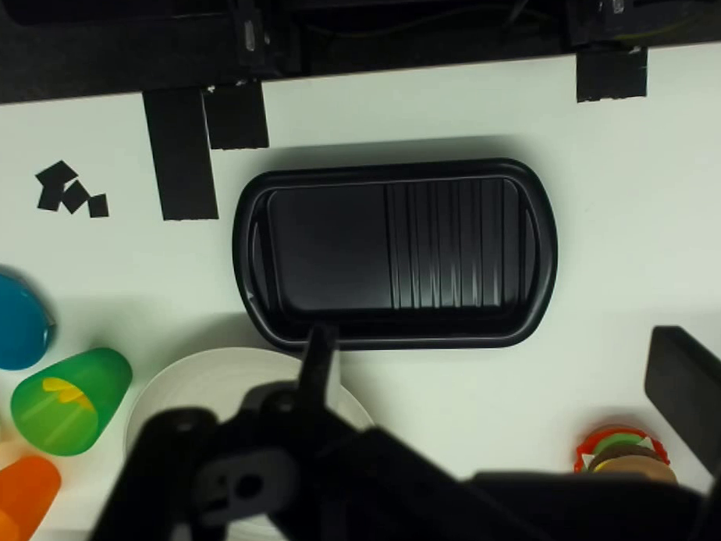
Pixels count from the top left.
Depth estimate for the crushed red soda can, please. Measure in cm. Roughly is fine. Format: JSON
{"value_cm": null}

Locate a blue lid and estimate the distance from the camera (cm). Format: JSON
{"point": [2, 321], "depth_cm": 55}

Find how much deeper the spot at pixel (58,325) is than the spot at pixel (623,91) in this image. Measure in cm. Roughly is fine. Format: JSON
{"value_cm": 13}

